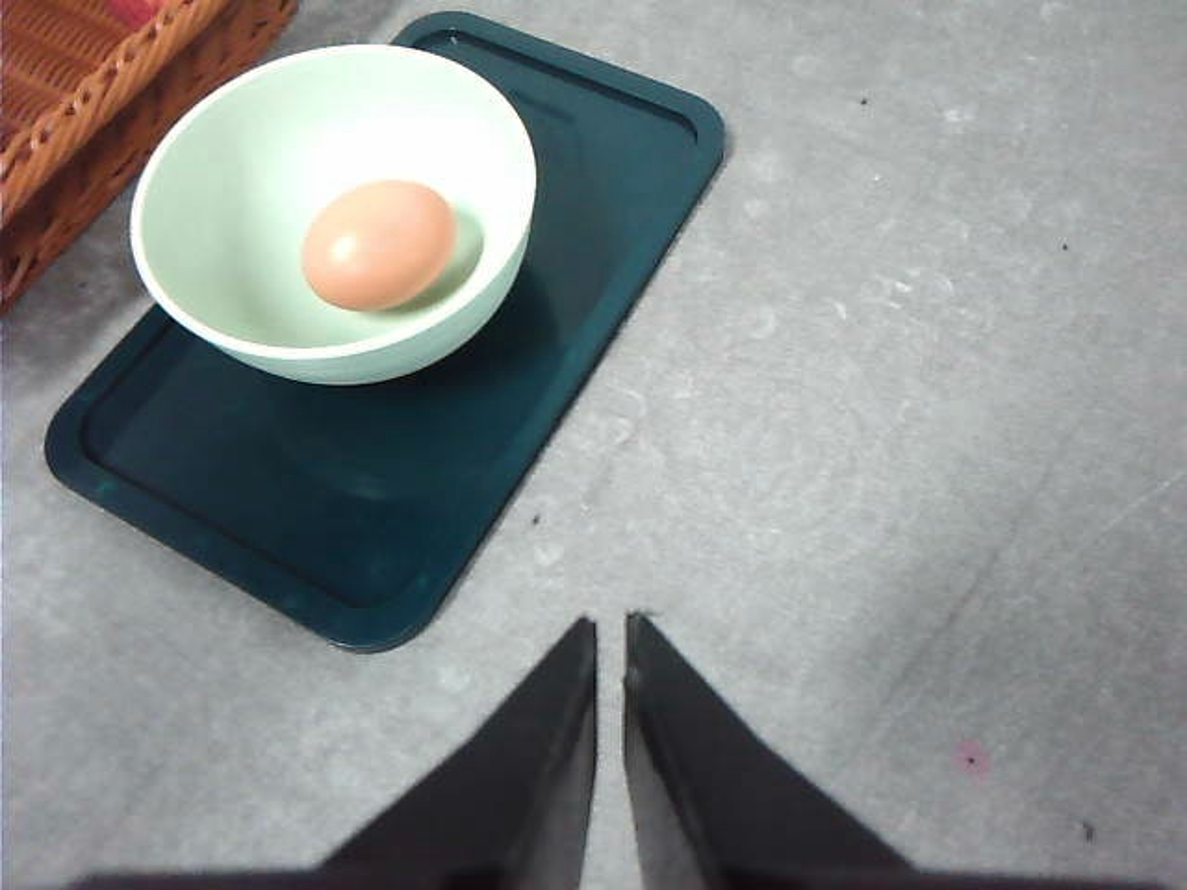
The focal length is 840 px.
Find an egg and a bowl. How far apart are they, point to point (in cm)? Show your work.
Egg: at (379, 243), depth ≈ 29.0 cm
Bowl: at (242, 204), depth ≈ 31.2 cm
Gap in the image plane ≈ 6.0 cm
Depth gap = 31.2 − 29.0 = 2.2 cm
Straight-line distance = √(gap in the image plane² + depth gap²) = √(6.0² + 2.2²) = 6.4 cm
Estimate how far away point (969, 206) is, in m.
0.348
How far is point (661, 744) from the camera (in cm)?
8.7
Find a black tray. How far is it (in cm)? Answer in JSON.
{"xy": [538, 295], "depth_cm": 33.1}
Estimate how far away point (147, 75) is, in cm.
31.4
